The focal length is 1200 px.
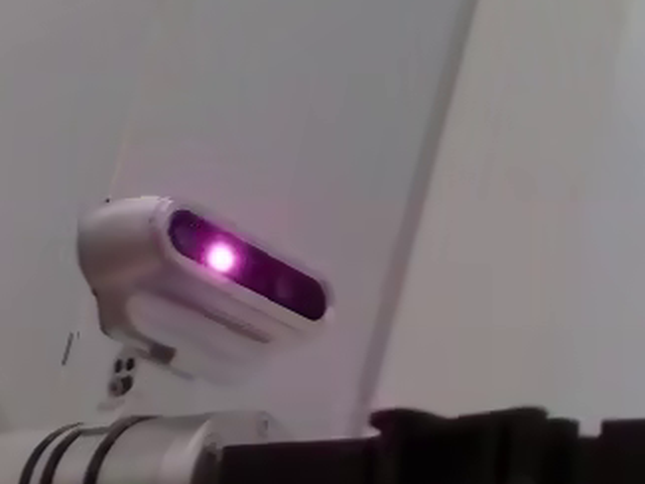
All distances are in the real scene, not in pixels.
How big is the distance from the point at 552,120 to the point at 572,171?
9.2 cm

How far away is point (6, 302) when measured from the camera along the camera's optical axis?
1.385 m

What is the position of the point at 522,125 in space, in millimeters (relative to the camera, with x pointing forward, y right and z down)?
(1255, 206, -119)

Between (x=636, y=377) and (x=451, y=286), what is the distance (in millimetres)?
399

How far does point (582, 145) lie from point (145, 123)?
1.801ft

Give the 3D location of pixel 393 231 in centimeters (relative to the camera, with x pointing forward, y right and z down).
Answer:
(148.3, 8.8, -1.3)

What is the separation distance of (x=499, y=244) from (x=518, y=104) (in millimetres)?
161

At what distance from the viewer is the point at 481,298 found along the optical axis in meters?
1.233

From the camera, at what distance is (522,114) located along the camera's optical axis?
4.145ft

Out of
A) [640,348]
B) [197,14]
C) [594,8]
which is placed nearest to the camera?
[640,348]

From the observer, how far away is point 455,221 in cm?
135.0

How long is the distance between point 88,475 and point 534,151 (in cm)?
88.8

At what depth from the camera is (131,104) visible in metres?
1.427

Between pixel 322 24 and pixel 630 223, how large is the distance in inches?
23.43

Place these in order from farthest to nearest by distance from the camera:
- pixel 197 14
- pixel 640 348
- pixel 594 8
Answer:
pixel 197 14 → pixel 594 8 → pixel 640 348

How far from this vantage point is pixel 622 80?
3.515ft

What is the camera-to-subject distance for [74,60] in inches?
55.72

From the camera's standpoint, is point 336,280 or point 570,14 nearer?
point 570,14

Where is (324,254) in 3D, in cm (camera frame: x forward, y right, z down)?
(146.5, 0.2, 1.6)

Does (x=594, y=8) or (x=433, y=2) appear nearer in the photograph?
(x=594, y=8)

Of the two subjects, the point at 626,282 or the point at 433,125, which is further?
the point at 433,125

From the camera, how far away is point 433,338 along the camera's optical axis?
52.01 inches

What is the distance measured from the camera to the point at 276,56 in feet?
4.807
